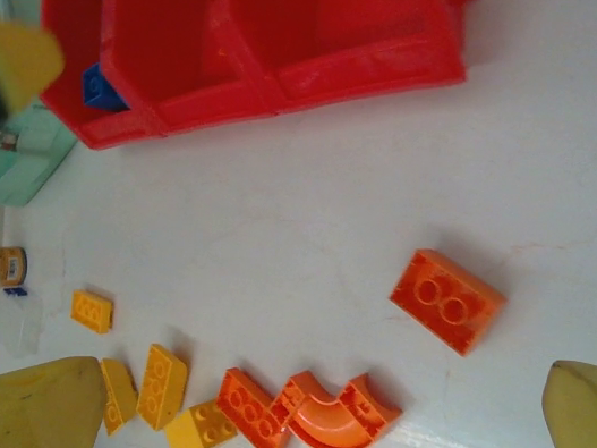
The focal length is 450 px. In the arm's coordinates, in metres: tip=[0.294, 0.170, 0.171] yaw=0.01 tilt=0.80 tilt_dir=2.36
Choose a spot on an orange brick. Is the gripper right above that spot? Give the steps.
Orange brick: pixel (448, 301)
Spot straight below the gripper: (501, 311)
Offset right in the picture: about -0.024 m
Offset up in the picture: about 0.003 m
Picture right, in the arm's axes = (cos(yaw), sin(yaw)) = (cos(0.01), sin(0.01)) = (1.000, 0.010)
Picture up, in the arm's axes = (-sin(yaw), cos(yaw)) = (-0.010, 1.000)
Move = offset right * picture right + offset up * picture up = -0.024 * (1.000, 0.010) + 0.003 * (-0.010, 1.000) = (-0.024, 0.003) m
New position = tip + move = (0.294, 0.170) + (-0.024, 0.003) = (0.270, 0.173) m
Length of the move = sqrt((-0.024)^2 + 0.003^2) = 0.024 m
Lined up (within 0.02 m)? 0.024 >= 0.02, so no
